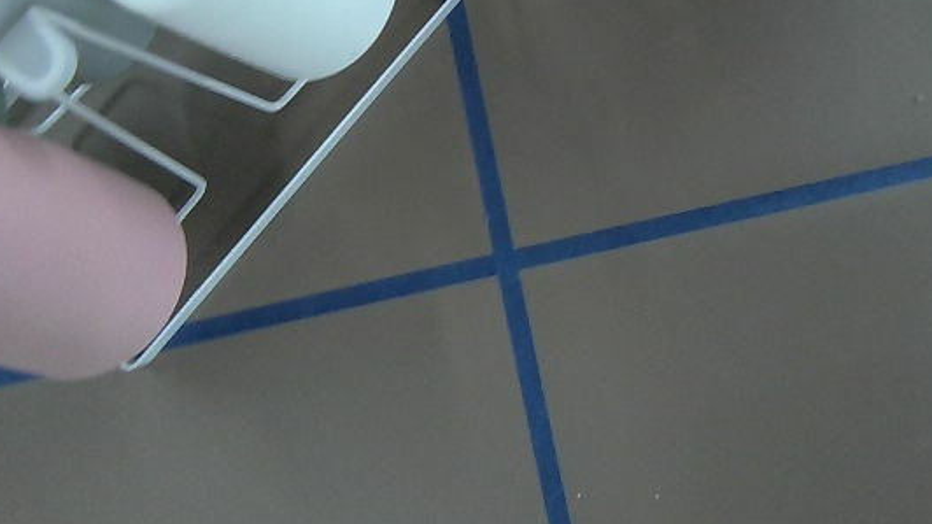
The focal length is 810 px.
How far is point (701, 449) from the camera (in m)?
0.368
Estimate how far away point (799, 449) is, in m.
0.369
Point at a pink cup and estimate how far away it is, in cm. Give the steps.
Location: (65, 249)
Endpoints: (28, 370), (75, 154)
Span in pixels = √((75 - 28)² + (370 - 154)²) = 221 px
Real span ≈ 7.4 cm
Depth = focal length × real span / span in pixels = 810 × 7.4 / 221 = 27.1 cm
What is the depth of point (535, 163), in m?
0.382
